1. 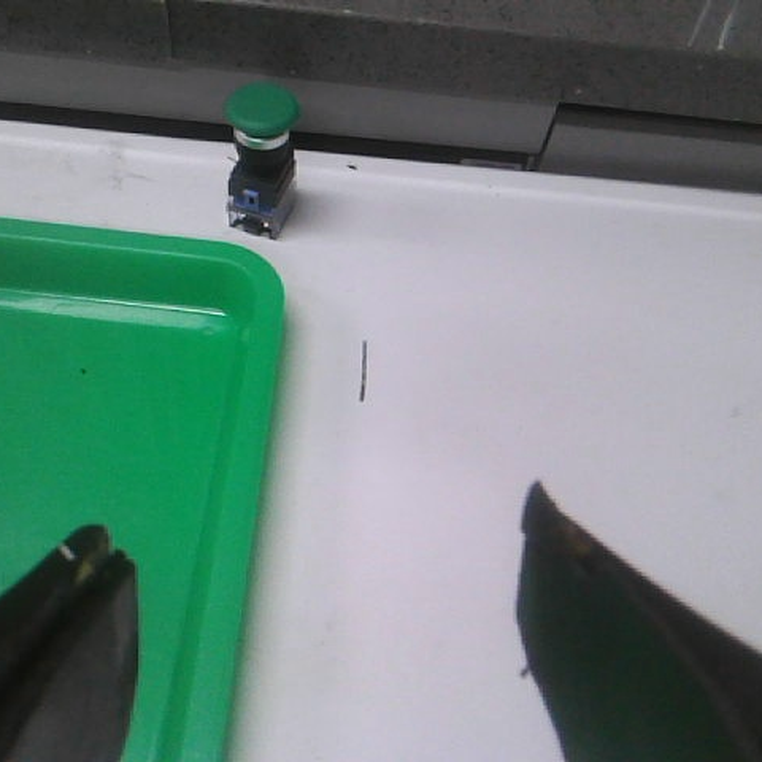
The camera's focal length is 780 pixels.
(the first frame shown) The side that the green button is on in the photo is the left.
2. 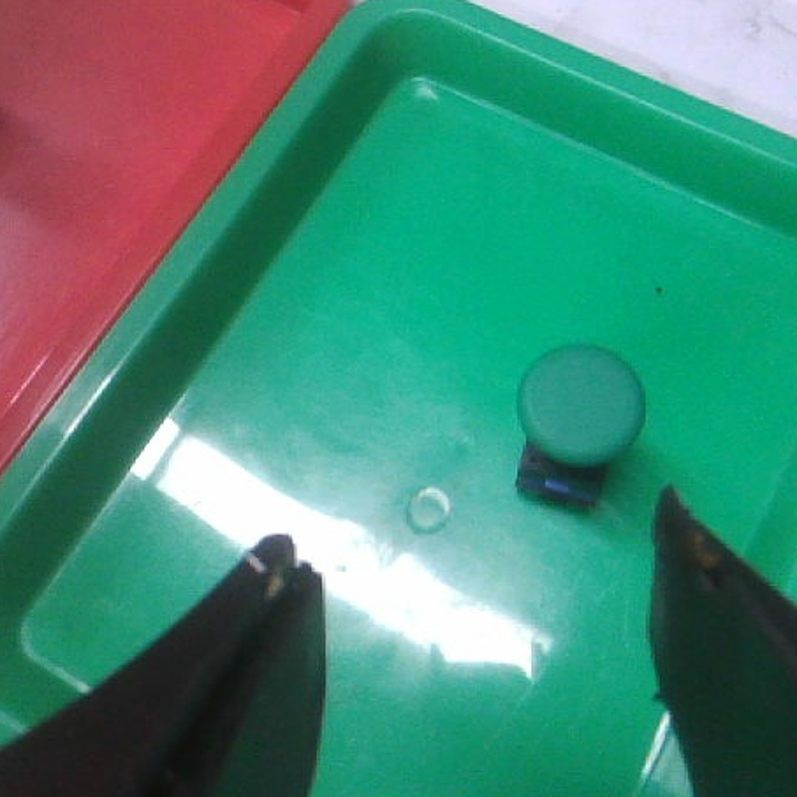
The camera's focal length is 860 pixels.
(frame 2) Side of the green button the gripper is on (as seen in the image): left
